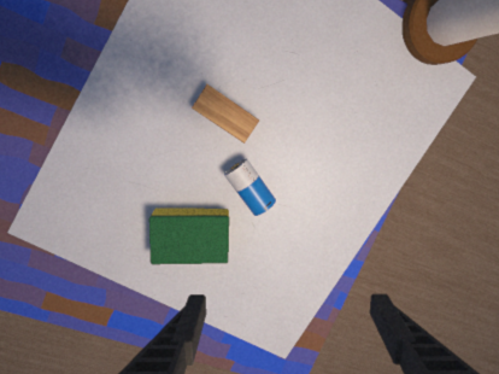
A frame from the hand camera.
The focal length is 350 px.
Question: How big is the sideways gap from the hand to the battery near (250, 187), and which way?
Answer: left: 27 mm

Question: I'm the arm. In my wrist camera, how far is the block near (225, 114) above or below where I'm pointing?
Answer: up: 69 mm

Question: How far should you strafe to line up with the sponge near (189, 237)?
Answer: left: 96 mm

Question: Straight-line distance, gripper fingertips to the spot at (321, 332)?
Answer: approximately 374 mm

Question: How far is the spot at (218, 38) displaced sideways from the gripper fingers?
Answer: left: 61 mm

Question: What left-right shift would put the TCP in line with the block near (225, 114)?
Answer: left: 53 mm

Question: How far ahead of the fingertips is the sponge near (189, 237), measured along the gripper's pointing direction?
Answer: approximately 232 mm

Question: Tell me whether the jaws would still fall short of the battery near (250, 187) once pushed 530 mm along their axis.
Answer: no

